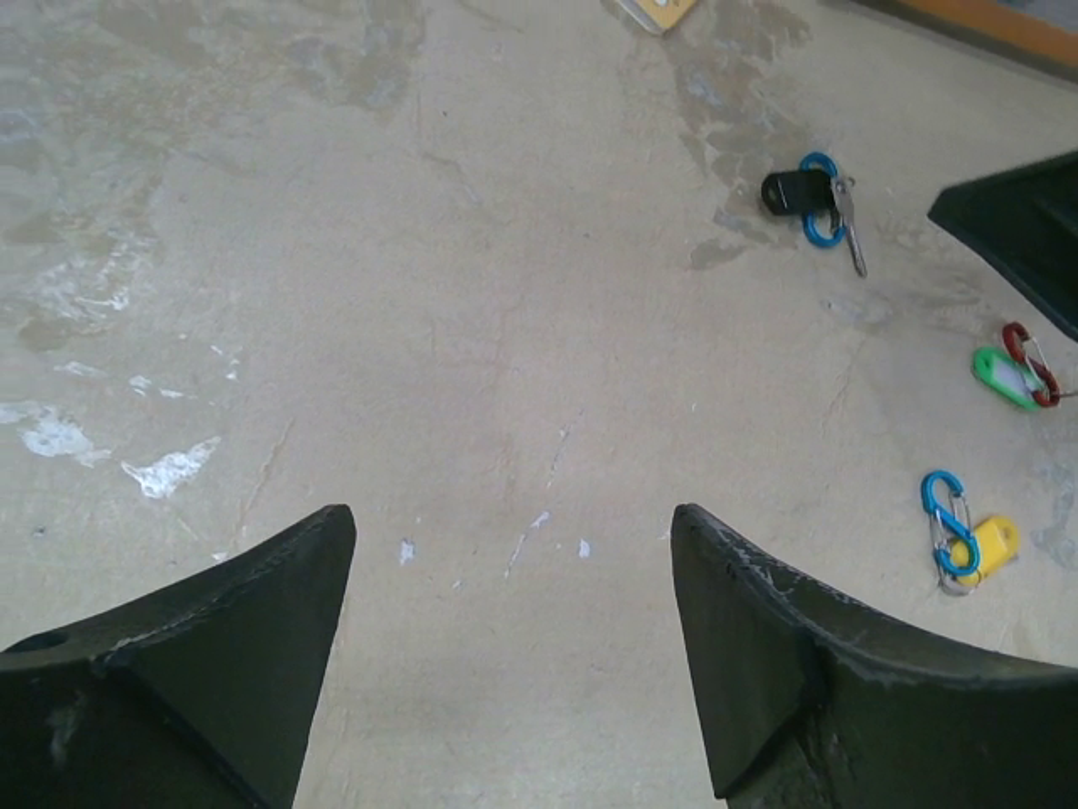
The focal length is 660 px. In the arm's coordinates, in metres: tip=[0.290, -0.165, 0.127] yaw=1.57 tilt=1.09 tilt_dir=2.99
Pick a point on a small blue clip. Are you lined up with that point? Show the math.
Small blue clip: pixel (814, 160)
Going straight down, the gripper lands at: (437, 540)
Gap right in the image: about 0.186 m
Gap up in the image: about 0.196 m
Image right, in the arm's axes = (cos(yaw), sin(yaw)) = (cos(1.57), sin(1.57)) = (0.001, 1.000)
Image up, in the arm's axes = (-sin(yaw), cos(yaw)) = (-1.000, 0.001)
Move = gap right * image right + gap up * image up = 0.186 * (0.001, 1.000) + 0.196 * (-1.000, 0.001) = (-0.196, 0.186) m
New position = tip + move = (0.290, -0.165) + (-0.196, 0.186) = (0.094, 0.021) m
Length of the move = sqrt((-0.196)^2 + 0.186^2) = 0.270 m
Lined up (within 0.02 m)? 0.270 >= 0.02, so no
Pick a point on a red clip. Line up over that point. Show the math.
Red clip: pixel (1016, 336)
Going straight down, the gripper lands at: (437, 540)
Gap right in the image: about 0.317 m
Gap up in the image: about 0.116 m
Image right, in the arm's axes = (cos(yaw), sin(yaw)) = (cos(1.57), sin(1.57)) = (0.001, 1.000)
Image up, in the arm's axes = (-sin(yaw), cos(yaw)) = (-1.000, 0.001)
Move = gap right * image right + gap up * image up = 0.317 * (0.001, 1.000) + 0.116 * (-1.000, 0.001) = (-0.116, 0.317) m
New position = tip + move = (0.290, -0.165) + (-0.116, 0.317) = (0.174, 0.152) m
Length of the move = sqrt((-0.116)^2 + 0.317^2) = 0.338 m
Already lined up (within 0.02 m)? 0.338 >= 0.02, so no
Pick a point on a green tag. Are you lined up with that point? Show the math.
Green tag: pixel (1013, 380)
Going straight down, the gripper lands at: (437, 540)
Gap right in the image: about 0.308 m
Gap up in the image: about 0.089 m
Image right, in the arm's axes = (cos(yaw), sin(yaw)) = (cos(1.57), sin(1.57)) = (0.001, 1.000)
Image up, in the arm's axes = (-sin(yaw), cos(yaw)) = (-1.000, 0.001)
Move = gap right * image right + gap up * image up = 0.308 * (0.001, 1.000) + 0.089 * (-1.000, 0.001) = (-0.089, 0.308) m
New position = tip + move = (0.290, -0.165) + (-0.089, 0.308) = (0.201, 0.143) m
Length of the move = sqrt((-0.089)^2 + 0.308^2) = 0.321 m
Lined up (within 0.02 m)? 0.321 >= 0.02, so no
